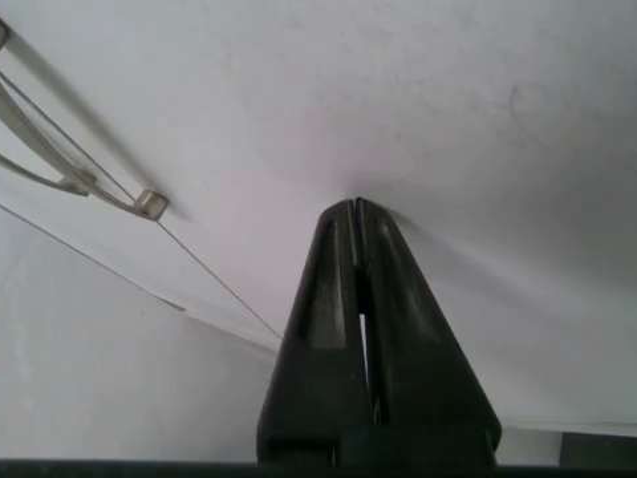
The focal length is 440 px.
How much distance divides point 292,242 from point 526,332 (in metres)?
0.107

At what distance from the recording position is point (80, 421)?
89.3 cm

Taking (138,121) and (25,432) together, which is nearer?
(138,121)

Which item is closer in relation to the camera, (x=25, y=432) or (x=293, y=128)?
(x=293, y=128)

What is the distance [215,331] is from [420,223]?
847mm

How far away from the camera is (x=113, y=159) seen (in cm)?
19.7

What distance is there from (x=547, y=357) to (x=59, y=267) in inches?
42.44

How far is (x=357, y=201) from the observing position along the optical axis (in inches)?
5.22

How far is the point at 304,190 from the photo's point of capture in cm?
14.7

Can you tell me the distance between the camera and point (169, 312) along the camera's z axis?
3.100 ft

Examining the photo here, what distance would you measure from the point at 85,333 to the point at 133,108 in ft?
3.128

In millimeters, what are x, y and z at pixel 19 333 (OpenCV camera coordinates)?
(-665, 211, 971)

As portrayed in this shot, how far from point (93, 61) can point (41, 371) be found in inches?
40.12

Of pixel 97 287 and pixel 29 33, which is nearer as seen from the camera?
pixel 29 33

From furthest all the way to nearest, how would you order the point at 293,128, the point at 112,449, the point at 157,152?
the point at 112,449, the point at 157,152, the point at 293,128

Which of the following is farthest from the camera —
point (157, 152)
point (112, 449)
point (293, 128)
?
point (112, 449)

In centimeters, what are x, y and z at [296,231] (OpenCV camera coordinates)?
(-0.9, -0.3, 18.5)

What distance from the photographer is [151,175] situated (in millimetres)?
197

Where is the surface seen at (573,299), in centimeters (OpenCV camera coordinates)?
(8.1, 1.9, 13.7)

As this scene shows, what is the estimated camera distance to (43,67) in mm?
149

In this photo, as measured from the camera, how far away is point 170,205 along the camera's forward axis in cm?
22.7

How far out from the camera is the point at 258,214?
0.615 feet

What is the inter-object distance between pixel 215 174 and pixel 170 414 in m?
0.844
